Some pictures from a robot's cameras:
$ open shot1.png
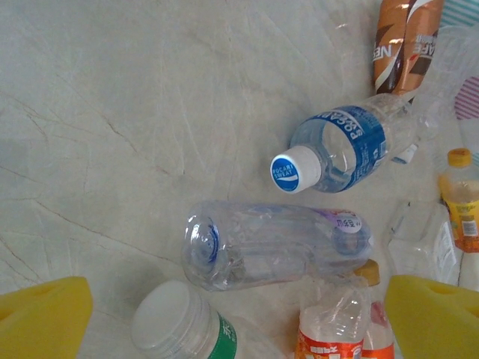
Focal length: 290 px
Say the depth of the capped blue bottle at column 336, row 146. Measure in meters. 0.208 m
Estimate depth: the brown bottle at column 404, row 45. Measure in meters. 0.296 m
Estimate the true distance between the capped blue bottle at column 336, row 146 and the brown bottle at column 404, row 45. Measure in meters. 0.176 m
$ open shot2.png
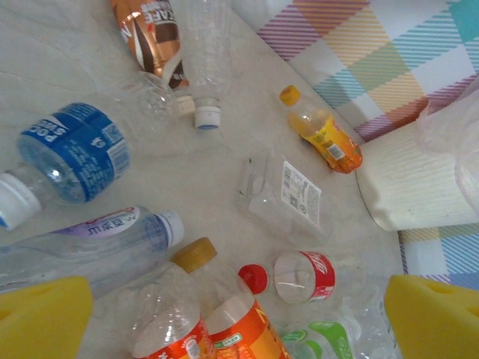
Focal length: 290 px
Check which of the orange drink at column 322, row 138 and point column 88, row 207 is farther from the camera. the orange drink at column 322, row 138
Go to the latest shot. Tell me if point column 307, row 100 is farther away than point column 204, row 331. yep
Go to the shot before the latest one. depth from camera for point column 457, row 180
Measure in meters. 0.477 m
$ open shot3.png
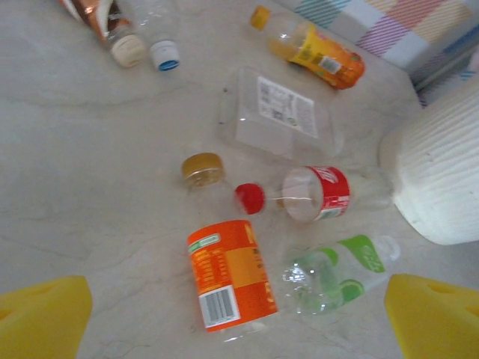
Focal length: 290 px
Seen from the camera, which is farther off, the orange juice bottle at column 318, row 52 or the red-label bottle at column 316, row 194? the orange juice bottle
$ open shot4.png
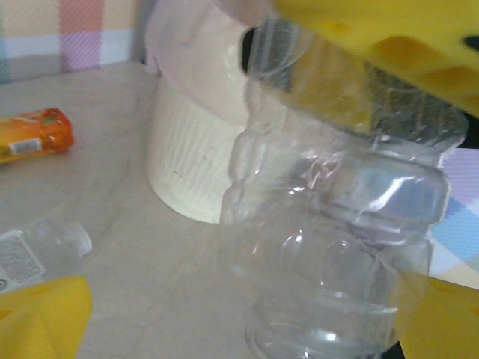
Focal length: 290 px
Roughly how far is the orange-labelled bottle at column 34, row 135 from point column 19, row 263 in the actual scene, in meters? 0.184 m
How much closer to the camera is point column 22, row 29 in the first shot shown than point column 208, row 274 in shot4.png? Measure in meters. 0.285 m
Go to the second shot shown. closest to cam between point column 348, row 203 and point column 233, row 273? point column 233, row 273
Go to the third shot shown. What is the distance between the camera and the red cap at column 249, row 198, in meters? 0.276 m
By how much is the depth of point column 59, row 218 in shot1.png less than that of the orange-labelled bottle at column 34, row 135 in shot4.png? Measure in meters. 0.243 m
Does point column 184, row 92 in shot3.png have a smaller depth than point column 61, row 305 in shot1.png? nope
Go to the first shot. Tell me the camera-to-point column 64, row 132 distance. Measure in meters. 0.146 m
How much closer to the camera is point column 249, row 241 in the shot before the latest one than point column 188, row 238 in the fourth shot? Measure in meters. 0.207 m
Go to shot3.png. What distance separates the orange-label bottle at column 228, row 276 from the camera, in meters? 0.218 m
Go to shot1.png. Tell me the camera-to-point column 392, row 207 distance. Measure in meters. 0.390 m
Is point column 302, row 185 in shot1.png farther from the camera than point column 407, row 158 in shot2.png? nope
